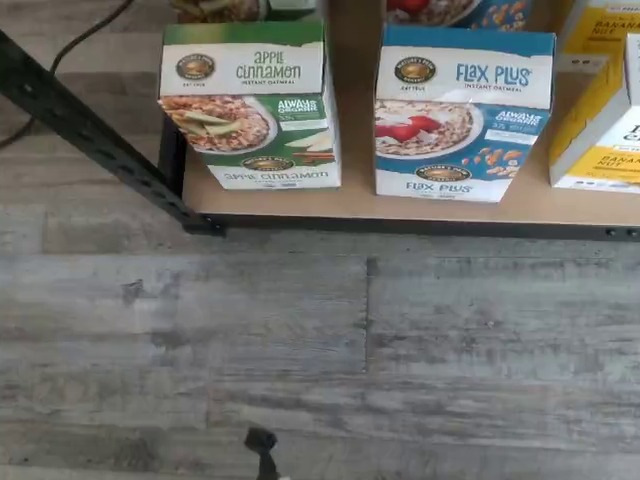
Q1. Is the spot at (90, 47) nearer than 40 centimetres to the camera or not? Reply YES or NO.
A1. NO

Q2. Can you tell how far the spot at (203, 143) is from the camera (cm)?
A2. Maybe 51.5 centimetres.

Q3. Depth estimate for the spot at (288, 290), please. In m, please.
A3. I'd estimate 0.697 metres.

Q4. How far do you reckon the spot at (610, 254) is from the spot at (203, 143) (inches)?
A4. That's roughly 17.9 inches.

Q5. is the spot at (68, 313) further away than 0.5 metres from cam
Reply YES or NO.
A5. YES

